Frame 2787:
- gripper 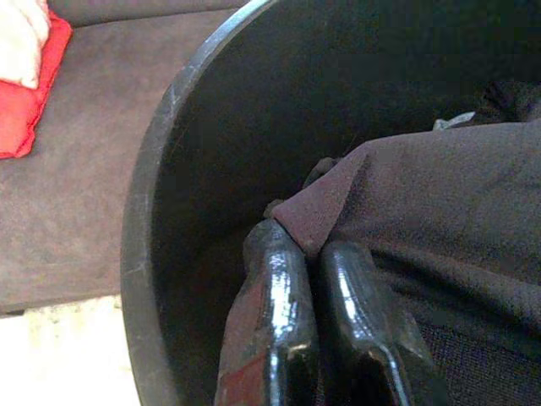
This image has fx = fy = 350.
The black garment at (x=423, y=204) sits 9.7 cm from the camera.
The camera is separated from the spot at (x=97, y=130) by 52.5 cm.
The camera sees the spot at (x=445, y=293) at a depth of 9.3 cm.
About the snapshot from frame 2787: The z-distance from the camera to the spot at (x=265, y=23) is 15.7 cm.
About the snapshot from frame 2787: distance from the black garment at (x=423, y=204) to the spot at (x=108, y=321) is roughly 93.1 cm
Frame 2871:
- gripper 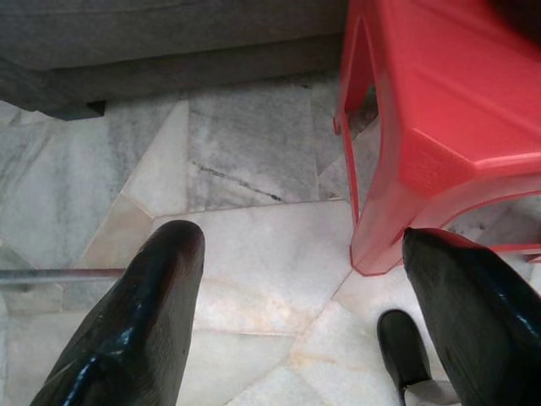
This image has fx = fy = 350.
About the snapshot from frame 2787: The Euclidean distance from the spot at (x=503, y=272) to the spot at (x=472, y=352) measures 2.5 cm.
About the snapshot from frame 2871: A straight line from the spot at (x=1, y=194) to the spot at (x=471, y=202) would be 108.2 cm long.
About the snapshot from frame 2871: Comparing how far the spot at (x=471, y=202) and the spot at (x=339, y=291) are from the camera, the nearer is the spot at (x=471, y=202).
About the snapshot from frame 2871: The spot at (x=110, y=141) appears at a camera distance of 85.4 cm.
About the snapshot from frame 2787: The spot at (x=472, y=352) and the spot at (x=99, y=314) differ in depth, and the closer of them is the spot at (x=472, y=352).
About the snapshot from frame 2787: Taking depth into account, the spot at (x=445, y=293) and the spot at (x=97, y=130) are 55.4 cm apart.
